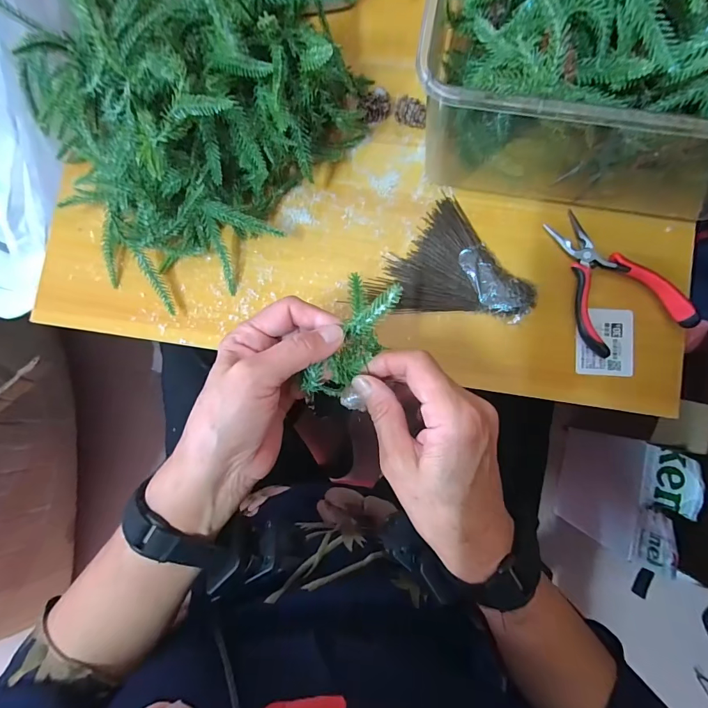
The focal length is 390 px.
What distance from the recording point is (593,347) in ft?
1.12

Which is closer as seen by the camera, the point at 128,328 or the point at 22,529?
the point at 128,328

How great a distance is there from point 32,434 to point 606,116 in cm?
73.4

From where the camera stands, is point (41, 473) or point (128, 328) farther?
point (41, 473)

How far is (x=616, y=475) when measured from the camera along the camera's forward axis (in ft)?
2.17

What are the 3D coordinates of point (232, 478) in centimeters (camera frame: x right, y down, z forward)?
(-7.0, 7.2, 22.2)

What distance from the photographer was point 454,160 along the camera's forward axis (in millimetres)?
348

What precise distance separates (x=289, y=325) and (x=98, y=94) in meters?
0.26

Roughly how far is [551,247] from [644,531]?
472 millimetres

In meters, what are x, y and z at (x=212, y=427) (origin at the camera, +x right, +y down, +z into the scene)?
(-0.076, 0.039, 0.206)

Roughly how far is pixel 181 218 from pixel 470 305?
262 millimetres

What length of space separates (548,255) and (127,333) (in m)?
0.40

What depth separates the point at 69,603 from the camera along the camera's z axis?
0.774 feet

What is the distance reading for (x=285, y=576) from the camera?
27.1 cm

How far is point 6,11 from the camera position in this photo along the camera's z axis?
1.028 ft

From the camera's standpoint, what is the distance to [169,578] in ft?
0.77

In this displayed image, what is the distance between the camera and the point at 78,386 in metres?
0.84

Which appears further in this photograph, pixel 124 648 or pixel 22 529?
pixel 22 529

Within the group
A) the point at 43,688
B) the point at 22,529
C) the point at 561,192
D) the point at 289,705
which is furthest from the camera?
the point at 22,529

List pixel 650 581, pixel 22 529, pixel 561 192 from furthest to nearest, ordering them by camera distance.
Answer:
1. pixel 650 581
2. pixel 22 529
3. pixel 561 192

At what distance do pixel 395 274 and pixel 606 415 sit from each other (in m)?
0.56

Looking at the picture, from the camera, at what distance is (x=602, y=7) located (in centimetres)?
23.1

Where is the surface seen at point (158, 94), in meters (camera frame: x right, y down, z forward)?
(-0.148, -0.196, 0.292)
